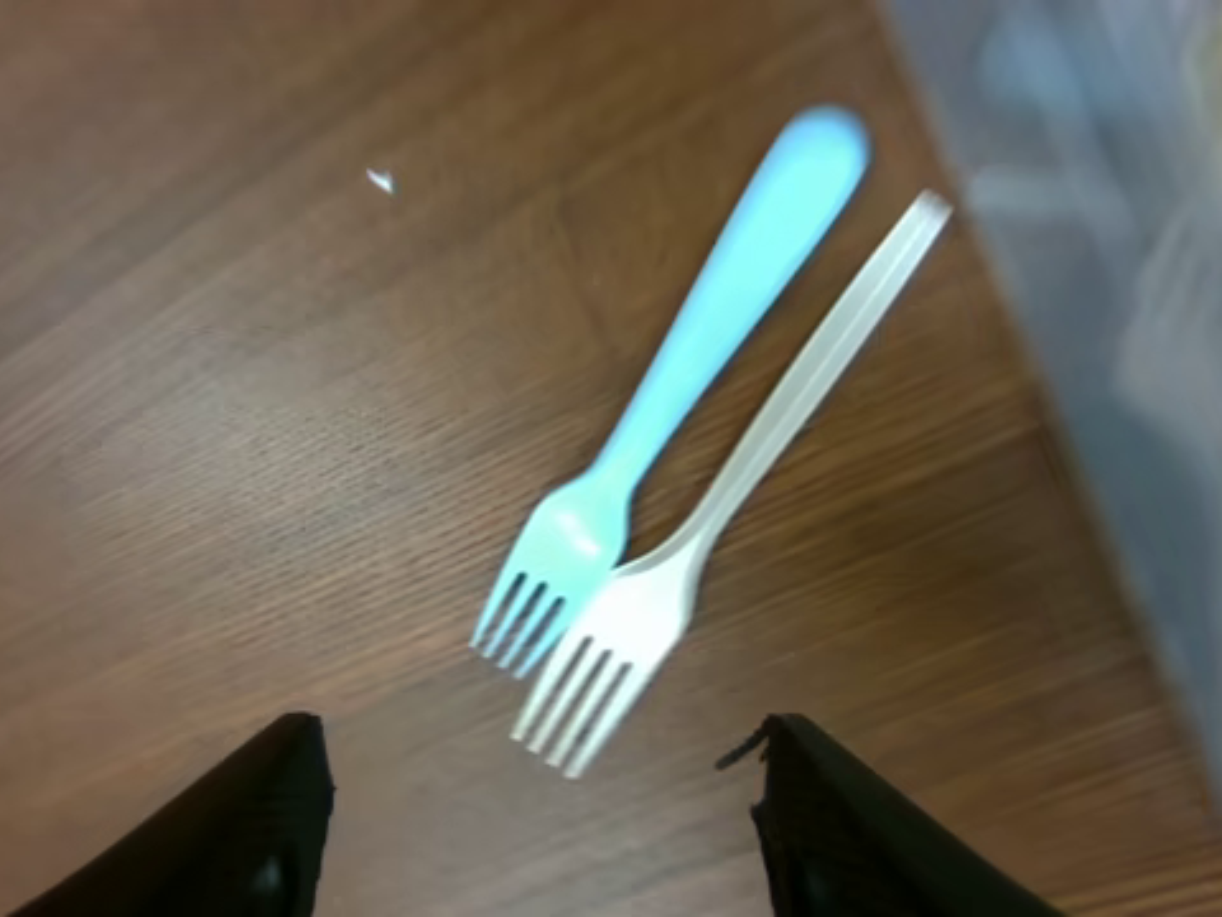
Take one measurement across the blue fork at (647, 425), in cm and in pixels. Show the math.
True span ≈ 16.9 cm
Endpoints: (495, 659), (850, 116)
Apparent span = √((850 - 495)² + (659 - 116)²) = 649 px
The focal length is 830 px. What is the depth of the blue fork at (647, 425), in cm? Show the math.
Depth = focal length · true span / apparent span = 830 · 16.9 / 649 = 21.6 cm
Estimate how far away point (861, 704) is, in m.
0.220
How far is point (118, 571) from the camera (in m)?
0.254
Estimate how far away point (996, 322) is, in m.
0.200
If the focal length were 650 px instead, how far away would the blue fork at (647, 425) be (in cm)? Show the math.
Depth = focal length · true span / apparent span = 650 · 16.9 / 649 = 16.9 cm
